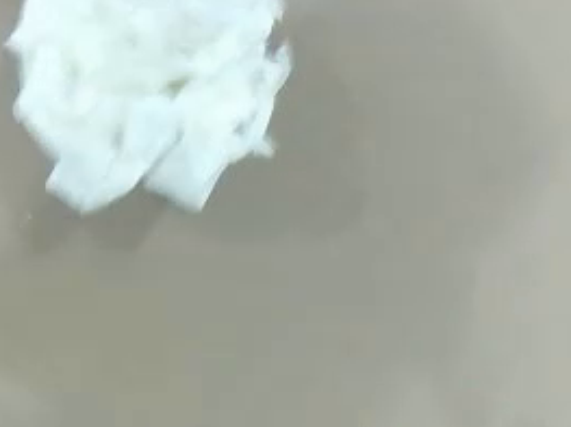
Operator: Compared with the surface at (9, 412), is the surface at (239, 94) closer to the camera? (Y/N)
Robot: Y
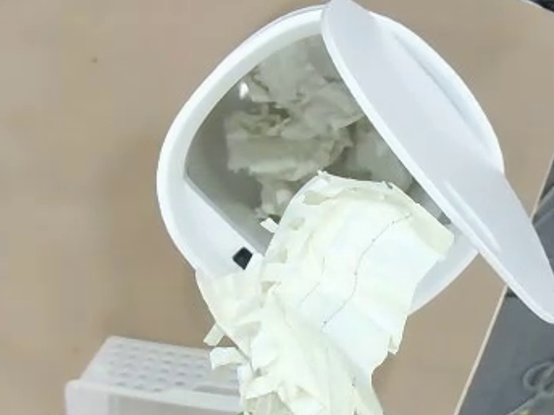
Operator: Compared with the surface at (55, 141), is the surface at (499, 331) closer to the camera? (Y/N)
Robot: N
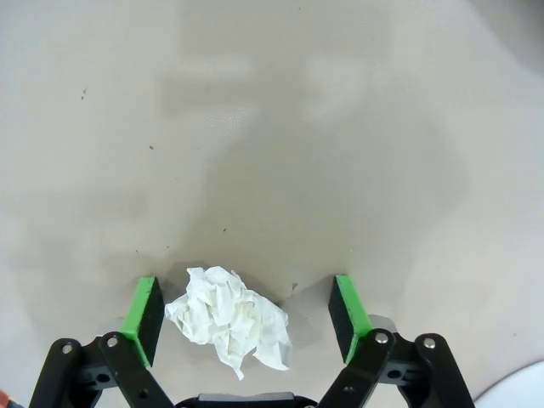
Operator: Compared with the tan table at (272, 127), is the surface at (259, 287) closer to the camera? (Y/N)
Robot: N
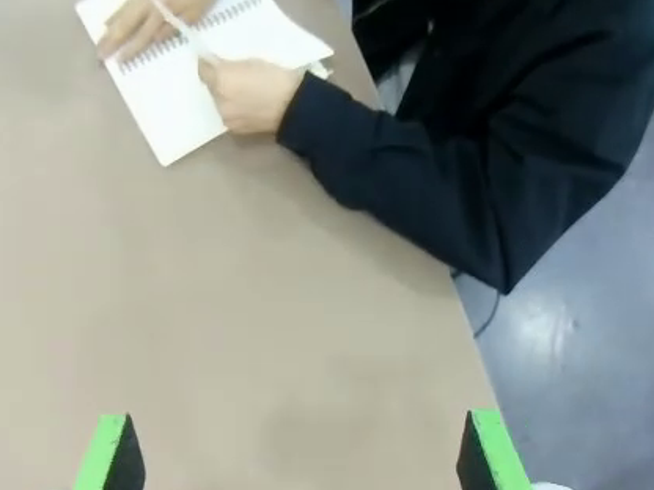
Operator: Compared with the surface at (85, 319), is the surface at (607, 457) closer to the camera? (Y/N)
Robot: N
